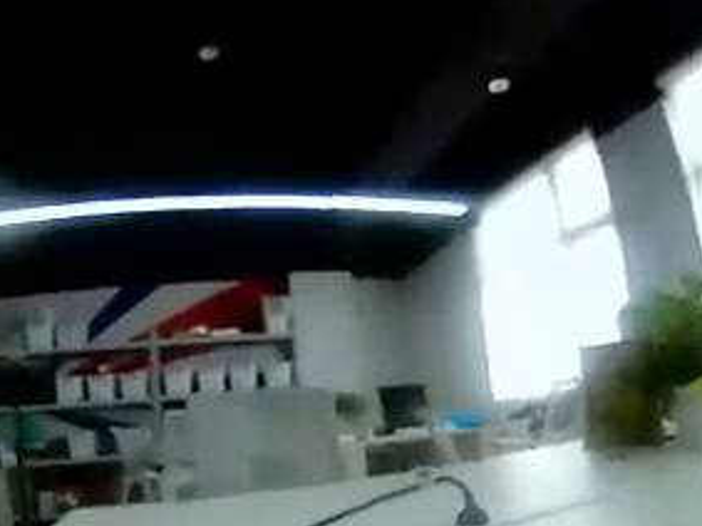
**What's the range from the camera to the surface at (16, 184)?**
3.34 m.

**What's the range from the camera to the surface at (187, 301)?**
5.17 m.

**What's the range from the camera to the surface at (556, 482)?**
0.72 m.

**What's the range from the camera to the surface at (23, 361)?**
4.37 m.

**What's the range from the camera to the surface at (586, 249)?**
3.36 m.

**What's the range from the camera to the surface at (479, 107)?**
3.29 m.

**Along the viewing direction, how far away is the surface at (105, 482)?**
4.12 m.

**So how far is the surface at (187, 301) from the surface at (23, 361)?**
1.84 m.

